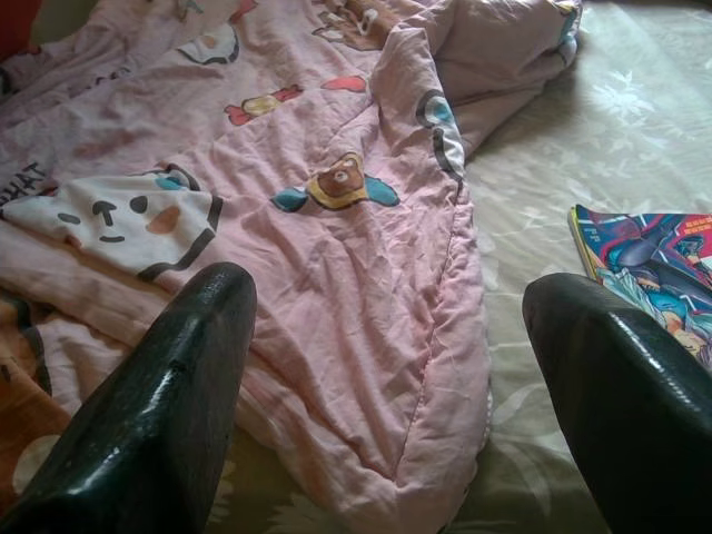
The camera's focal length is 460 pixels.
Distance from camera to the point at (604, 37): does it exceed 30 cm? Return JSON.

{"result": true}

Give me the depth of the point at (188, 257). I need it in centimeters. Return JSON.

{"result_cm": 36}

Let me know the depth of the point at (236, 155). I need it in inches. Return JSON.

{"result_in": 20}

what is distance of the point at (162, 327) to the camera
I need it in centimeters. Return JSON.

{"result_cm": 7}

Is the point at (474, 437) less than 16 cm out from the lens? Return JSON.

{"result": false}

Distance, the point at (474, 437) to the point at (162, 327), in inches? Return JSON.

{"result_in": 12}

